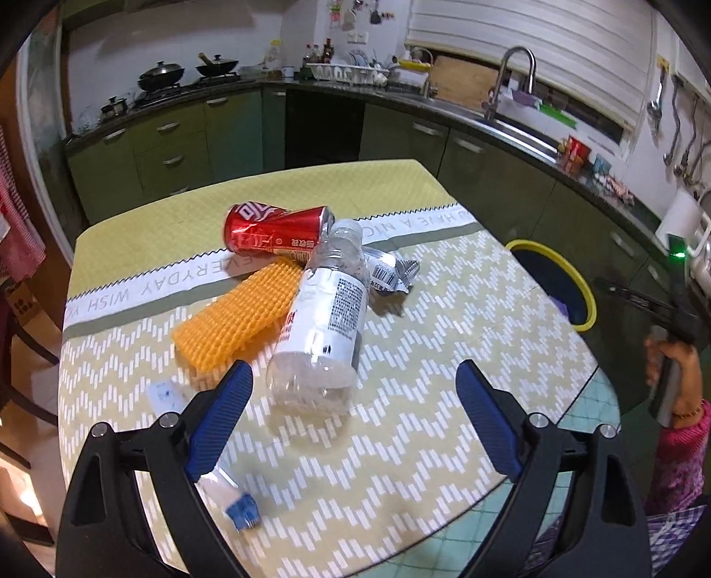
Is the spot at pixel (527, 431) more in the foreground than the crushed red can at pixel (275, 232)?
yep

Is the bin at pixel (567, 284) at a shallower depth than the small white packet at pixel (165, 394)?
nope

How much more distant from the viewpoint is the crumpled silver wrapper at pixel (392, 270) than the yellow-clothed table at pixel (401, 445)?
The gap is 7.9 centimeters.

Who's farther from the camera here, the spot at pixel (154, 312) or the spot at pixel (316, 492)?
The spot at pixel (154, 312).

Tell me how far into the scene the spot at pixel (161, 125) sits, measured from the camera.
Close to 102.9 centimeters.

